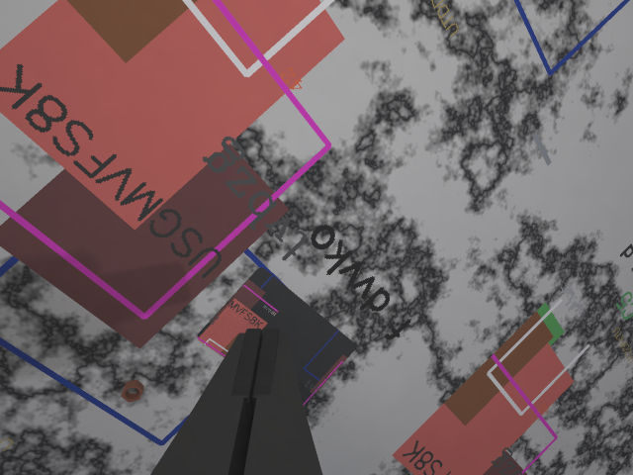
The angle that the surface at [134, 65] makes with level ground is 0 deg.
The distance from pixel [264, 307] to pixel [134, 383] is 3.1 inches.
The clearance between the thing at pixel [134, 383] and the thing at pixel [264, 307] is 1.5 inches.
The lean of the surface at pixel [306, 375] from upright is 90 deg.
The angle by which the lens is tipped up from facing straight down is 23 deg.
